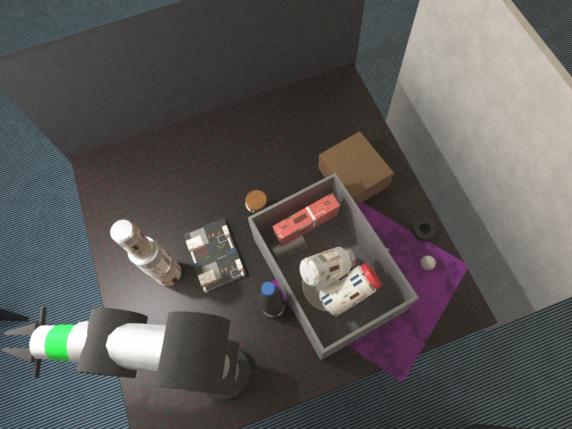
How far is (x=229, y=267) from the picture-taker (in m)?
1.281

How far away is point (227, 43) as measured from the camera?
50.53 inches

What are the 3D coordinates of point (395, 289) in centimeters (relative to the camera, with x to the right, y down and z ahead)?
(28.2, 19.5, 119.1)

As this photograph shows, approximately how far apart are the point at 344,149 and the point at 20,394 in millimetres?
1570

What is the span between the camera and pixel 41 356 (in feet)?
2.855

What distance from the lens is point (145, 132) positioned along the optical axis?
4.880 feet

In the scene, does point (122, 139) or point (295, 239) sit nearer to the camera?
point (295, 239)

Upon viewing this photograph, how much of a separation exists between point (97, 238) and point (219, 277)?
1.282ft

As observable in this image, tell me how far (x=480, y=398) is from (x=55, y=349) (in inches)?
59.56

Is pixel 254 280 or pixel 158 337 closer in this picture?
pixel 158 337

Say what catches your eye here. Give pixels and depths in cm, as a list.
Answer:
- jar (349, 289): 109.7 cm
- can (131, 239): 97.7 cm
- book (214, 255): 129.6 cm

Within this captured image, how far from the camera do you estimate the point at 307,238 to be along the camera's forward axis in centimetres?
132.1

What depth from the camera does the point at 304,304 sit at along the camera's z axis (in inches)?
49.11

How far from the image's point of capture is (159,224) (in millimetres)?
1360

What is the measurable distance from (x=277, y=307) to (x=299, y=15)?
804mm

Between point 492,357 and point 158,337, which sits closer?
point 158,337

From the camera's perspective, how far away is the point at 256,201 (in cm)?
126.8

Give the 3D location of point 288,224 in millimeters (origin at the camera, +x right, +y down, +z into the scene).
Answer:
(6, 26, 1167)
